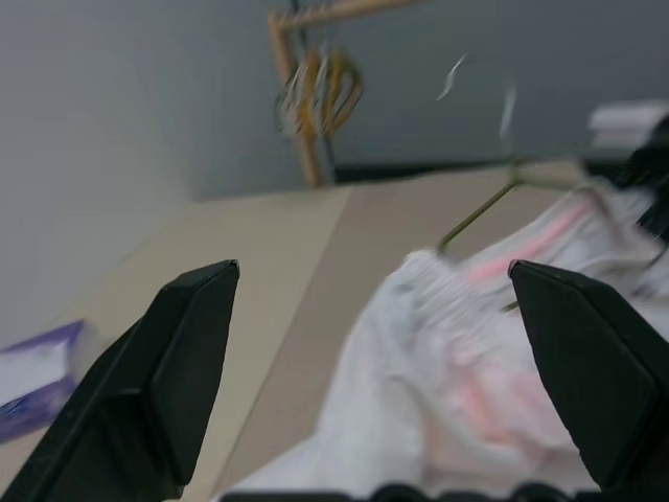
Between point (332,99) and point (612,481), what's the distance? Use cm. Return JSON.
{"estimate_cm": 75.3}
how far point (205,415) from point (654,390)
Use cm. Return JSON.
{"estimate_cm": 7.5}
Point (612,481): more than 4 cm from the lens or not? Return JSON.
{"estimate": true}
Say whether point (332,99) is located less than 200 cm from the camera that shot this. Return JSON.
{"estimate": true}
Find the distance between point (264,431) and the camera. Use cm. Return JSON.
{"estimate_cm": 34.5}
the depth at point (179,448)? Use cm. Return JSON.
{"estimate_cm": 6.8}
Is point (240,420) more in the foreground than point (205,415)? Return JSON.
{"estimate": false}
